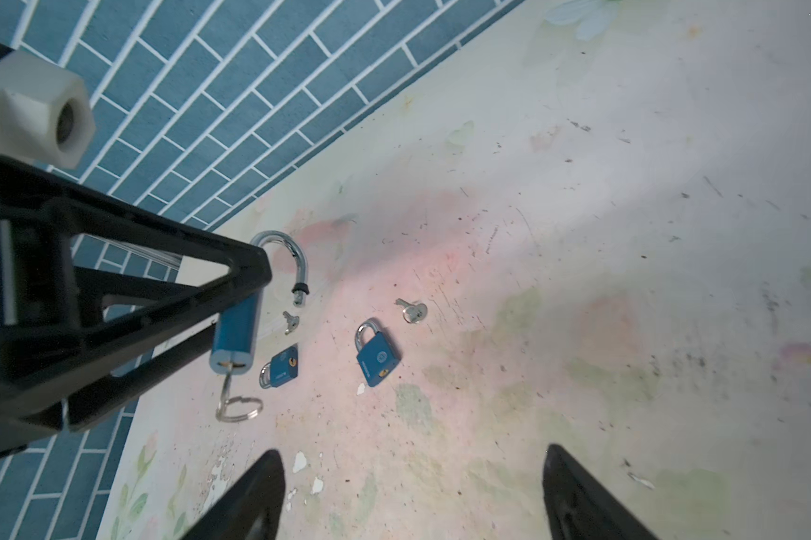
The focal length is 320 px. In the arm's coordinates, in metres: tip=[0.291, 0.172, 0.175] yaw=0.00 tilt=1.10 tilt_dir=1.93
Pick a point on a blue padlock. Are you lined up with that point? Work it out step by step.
Blue padlock: at (377, 358)
Spot straight below the gripper: (547, 470)
Error right in the picture ≈ -0.133 m
Error up in the picture ≈ 0.090 m
Picture right, in the arm's axes = (cos(yaw), sin(yaw)) = (cos(0.00), sin(0.00)) = (1.000, 0.000)
Picture up, in the arm's axes = (-sin(yaw), cos(yaw)) = (0.000, 1.000)
Move = error right · picture right + error up · picture up = -0.133 · (1.000, 0.000) + 0.090 · (0.000, 1.000) = (-0.133, 0.090) m
Goal = tip + move = (0.291, 0.172) + (-0.133, 0.090) = (0.158, 0.262) m
Distance to move = √((-0.133)² + 0.090²) = 0.161 m
Lined up (within 0.02 m)? 0.161 ≥ 0.02, so no
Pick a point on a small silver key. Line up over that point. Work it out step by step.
Small silver key: at (414, 311)
Spot straight below the gripper: (547, 470)
Error right in the picture ≈ -0.096 m
Error up in the picture ≈ 0.132 m
Picture right, in the arm's axes = (cos(yaw), sin(yaw)) = (cos(0.00), sin(0.00)) = (1.000, 0.000)
Picture up, in the arm's axes = (-sin(yaw), cos(yaw)) = (0.000, 1.000)
Move = error right · picture right + error up · picture up = -0.096 · (1.000, 0.000) + 0.132 · (0.000, 1.000) = (-0.096, 0.132) m
Goal = tip + move = (0.291, 0.172) + (-0.096, 0.132) = (0.195, 0.304) m
Distance to move = √((-0.096)² + 0.132²) = 0.163 m
Already lined up (within 0.02 m)? 0.163 ≥ 0.02, so no
